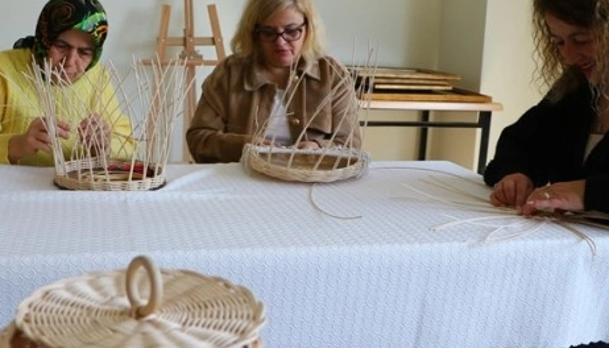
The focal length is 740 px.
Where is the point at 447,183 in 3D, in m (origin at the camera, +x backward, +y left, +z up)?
(-1.89, -0.36, -0.03)

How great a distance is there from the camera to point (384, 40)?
158 inches

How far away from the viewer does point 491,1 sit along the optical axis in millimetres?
3639

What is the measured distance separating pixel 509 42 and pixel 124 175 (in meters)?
2.54

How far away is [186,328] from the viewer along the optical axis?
71 cm

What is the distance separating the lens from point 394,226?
146 cm

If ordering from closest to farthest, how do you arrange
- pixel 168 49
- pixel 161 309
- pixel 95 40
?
pixel 161 309 → pixel 95 40 → pixel 168 49

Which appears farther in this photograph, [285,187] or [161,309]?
[285,187]

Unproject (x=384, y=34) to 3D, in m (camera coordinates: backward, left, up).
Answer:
(-4.00, -0.42, 0.74)

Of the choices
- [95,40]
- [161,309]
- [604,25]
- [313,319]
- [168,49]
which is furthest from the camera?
[168,49]

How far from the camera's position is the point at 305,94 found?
7.76 feet

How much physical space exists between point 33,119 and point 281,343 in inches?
48.1

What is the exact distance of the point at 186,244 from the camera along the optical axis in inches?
51.0

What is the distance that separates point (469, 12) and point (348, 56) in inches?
25.4

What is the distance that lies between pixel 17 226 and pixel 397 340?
0.74 metres

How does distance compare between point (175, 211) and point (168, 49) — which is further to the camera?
point (168, 49)

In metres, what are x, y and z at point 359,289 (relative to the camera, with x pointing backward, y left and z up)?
(-1.33, -0.10, -0.21)

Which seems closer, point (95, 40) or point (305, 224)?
point (305, 224)

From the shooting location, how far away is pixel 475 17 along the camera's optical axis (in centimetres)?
373

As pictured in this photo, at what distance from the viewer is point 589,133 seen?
183cm

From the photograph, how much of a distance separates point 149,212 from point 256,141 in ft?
2.14

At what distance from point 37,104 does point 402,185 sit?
1.13 metres

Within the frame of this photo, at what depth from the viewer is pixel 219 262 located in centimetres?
126
